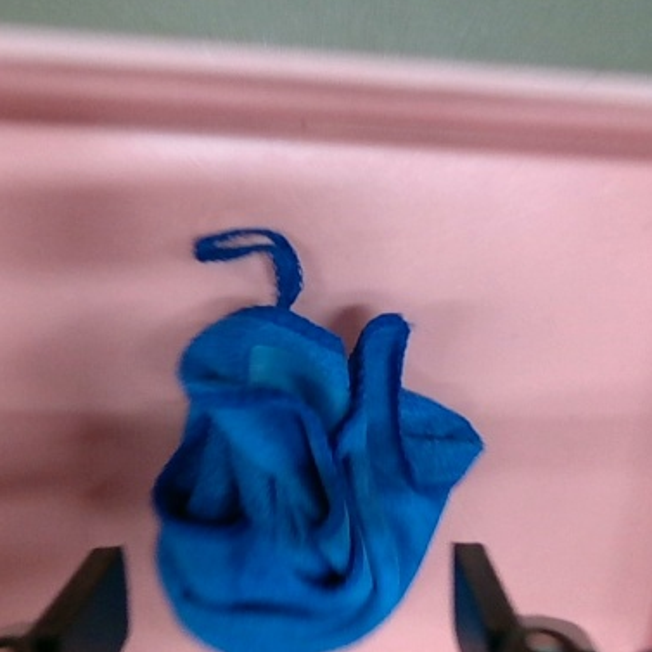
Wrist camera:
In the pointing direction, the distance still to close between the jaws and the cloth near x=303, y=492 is four centimetres.
